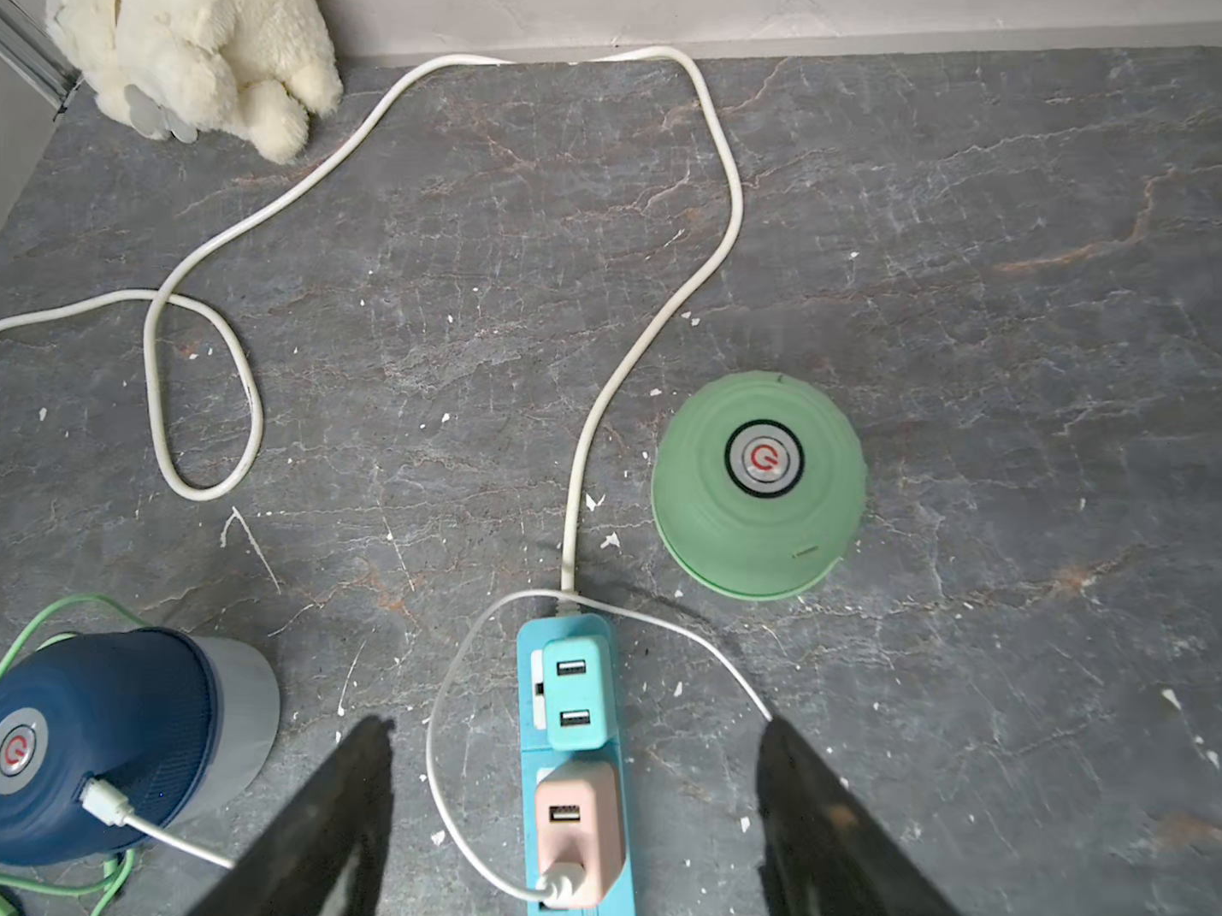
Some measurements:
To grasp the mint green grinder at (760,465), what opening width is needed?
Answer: 7.9 centimetres
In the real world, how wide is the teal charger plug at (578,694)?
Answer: 2.8 centimetres
